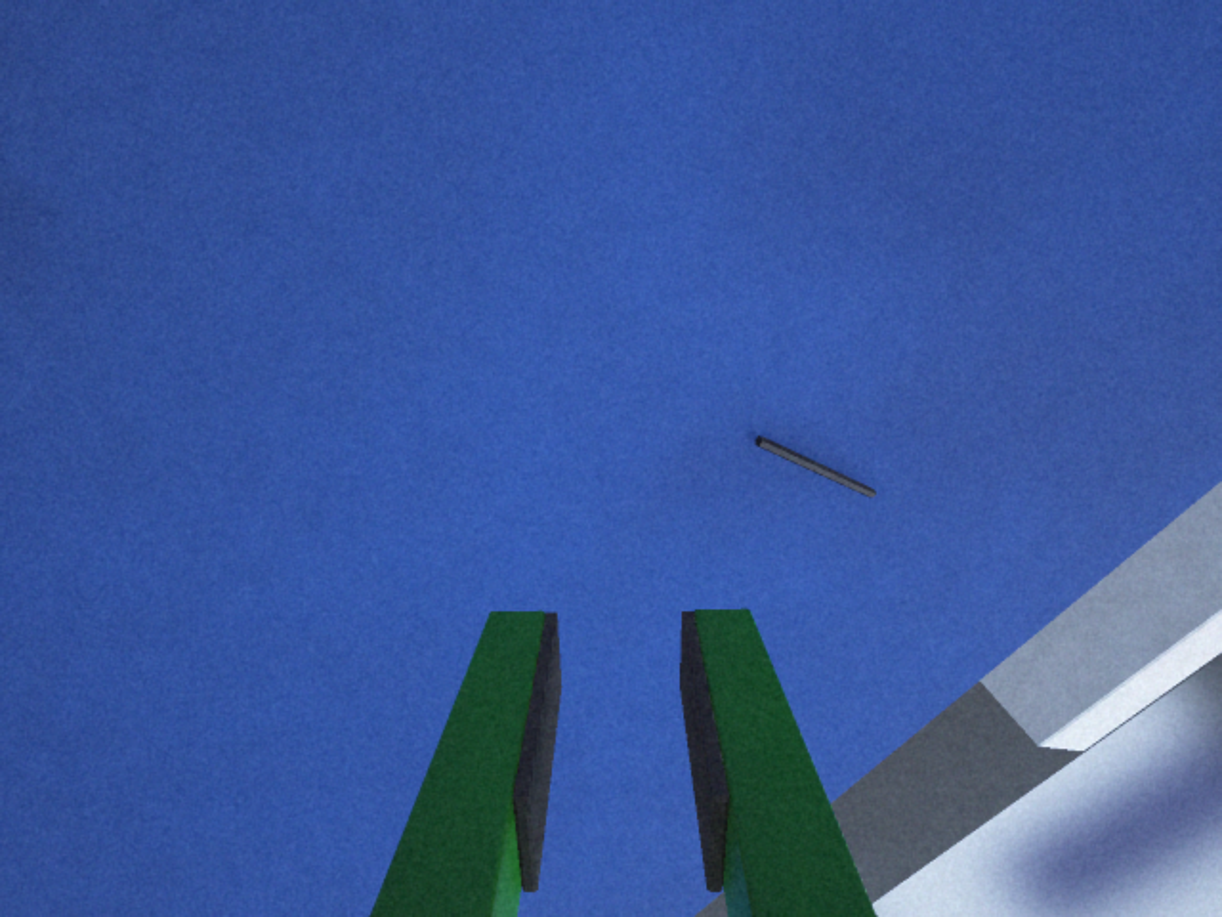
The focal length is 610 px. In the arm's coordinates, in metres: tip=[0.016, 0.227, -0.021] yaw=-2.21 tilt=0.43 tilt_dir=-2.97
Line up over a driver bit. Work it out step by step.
Driver bit: at (814, 467)
Going straight down, the gripper lands at: (531, 424)
Gap right in the picture ≈ 0.083 m
Gap up in the picture ≈ -0.033 m
Picture right, in the arm's axes = (cos(yaw), sin(yaw)) = (cos(-2.21), sin(-2.21)) = (-0.597, -0.803)
Picture up, in the arm's axes = (-sin(yaw), cos(yaw)) = (0.803, -0.597)
Move = gap right × picture right + gap up × picture up = 0.083 × (-0.597, -0.803) + (-0.033) × (0.803, -0.597) = (-0.076, -0.047) m
New position = tip + move = (0.016, 0.227) + (-0.076, -0.047) = (-0.060, 0.180) m
Length of the move = √((-0.076)² + (-0.047)²) = 0.089 m
Lined up to begin with (within 0.02 m)? 0.089 ≥ 0.02, so no
